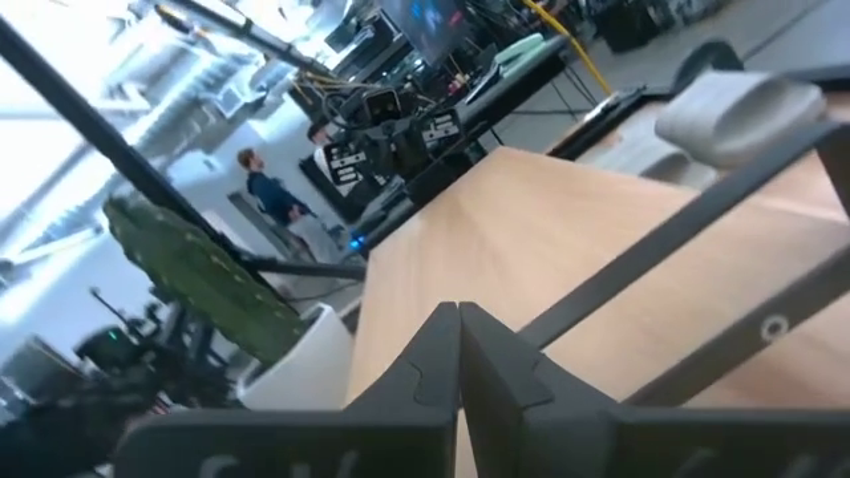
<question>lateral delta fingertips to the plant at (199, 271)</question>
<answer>Something like 235 millimetres left.</answer>
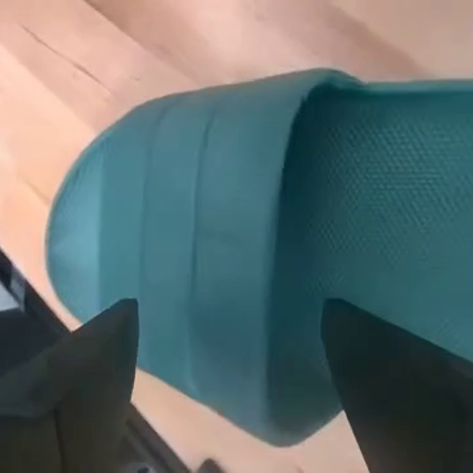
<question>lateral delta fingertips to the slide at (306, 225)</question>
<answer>Something like 21 millimetres right.</answer>
